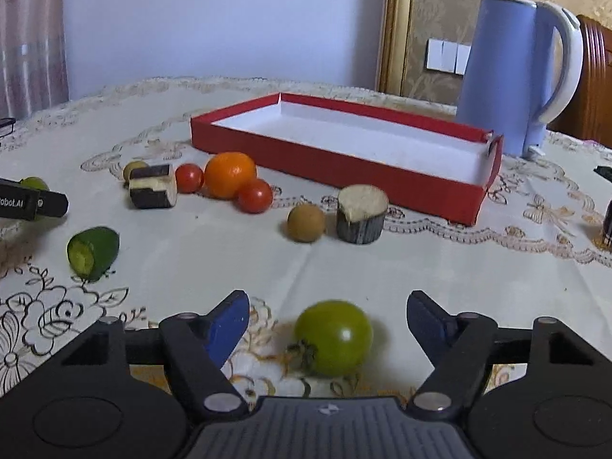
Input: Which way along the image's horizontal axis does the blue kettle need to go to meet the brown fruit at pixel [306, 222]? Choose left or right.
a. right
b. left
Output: b. left
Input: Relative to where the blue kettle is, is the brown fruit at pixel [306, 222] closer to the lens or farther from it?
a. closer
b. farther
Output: a. closer
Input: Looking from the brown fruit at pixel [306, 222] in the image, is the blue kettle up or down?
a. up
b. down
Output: a. up
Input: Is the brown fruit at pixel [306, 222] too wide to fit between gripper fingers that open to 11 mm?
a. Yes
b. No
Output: a. Yes
